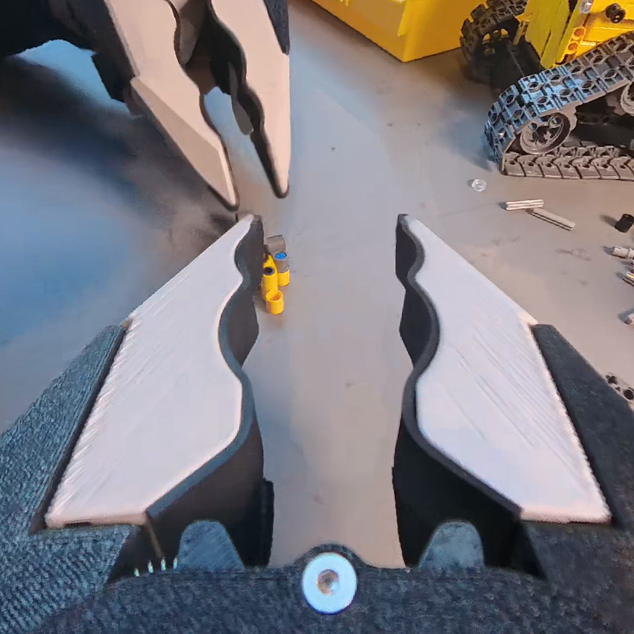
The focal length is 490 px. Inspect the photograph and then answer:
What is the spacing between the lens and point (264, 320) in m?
0.22

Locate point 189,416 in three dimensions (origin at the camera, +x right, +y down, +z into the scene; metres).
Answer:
(-0.019, 0.015, 0.077)

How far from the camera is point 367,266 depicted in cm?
23.9

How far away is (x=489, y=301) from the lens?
99 mm

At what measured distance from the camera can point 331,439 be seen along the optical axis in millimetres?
188

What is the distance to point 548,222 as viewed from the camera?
265mm

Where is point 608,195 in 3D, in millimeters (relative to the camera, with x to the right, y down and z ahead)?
(179, -76, 283)

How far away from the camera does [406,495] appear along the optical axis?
0.268 ft

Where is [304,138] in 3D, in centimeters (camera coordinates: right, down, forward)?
(-0.7, -11.6, 29.9)

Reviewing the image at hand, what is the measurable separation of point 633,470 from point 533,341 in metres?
0.03

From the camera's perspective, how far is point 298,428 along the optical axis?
189 mm

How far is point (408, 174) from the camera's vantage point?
11.14 inches

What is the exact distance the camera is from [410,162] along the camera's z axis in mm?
290
